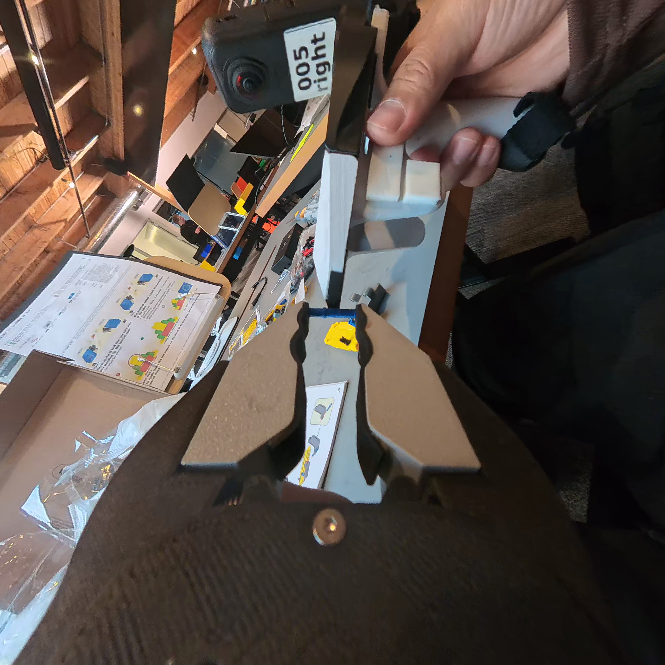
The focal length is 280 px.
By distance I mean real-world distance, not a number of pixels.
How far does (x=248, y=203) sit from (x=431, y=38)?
2.26m

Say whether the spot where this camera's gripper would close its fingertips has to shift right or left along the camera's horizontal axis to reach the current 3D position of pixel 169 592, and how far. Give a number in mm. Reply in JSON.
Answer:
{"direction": "left", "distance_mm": 24}

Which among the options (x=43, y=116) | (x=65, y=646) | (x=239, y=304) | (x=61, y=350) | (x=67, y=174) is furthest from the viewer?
(x=67, y=174)

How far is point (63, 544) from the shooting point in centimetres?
30.7

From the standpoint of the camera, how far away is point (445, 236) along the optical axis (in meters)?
0.23

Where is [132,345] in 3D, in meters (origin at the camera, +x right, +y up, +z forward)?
(-0.434, -0.027, 0.607)

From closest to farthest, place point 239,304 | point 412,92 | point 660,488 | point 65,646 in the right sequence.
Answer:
point 65,646 < point 412,92 < point 660,488 < point 239,304

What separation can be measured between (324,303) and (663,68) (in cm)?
58.9

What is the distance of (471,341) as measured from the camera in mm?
312

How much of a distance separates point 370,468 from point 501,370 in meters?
0.26

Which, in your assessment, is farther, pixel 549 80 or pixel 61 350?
pixel 61 350

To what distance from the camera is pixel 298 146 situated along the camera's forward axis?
76.1cm

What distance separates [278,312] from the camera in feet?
1.34

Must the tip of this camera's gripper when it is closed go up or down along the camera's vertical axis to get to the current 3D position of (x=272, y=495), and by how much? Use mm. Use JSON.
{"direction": "down", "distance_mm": 48}

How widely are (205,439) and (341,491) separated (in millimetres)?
140

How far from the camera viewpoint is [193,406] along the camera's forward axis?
78 millimetres

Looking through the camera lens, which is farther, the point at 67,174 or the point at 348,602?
the point at 67,174

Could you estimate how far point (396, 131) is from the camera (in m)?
0.13

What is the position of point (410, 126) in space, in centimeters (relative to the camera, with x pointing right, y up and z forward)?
(3.6, 9.5, 12.8)

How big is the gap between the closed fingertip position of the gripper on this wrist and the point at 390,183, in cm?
6.5

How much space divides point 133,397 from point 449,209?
591mm

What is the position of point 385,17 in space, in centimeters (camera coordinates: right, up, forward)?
(2.5, 15.1, 13.4)

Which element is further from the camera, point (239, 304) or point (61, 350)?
point (239, 304)

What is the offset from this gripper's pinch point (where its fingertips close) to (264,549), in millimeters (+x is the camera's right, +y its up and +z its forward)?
(-11, -52, -105)

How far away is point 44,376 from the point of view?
0.50m

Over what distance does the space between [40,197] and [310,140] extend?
20.017ft

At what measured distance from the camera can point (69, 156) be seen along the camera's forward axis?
4491mm
